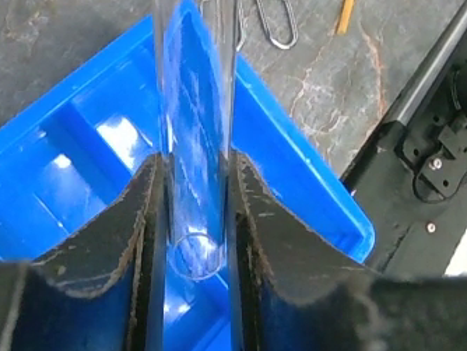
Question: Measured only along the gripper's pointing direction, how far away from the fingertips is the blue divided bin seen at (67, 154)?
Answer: 0.120 m

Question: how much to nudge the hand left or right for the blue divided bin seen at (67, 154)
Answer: 0.088 m to the left

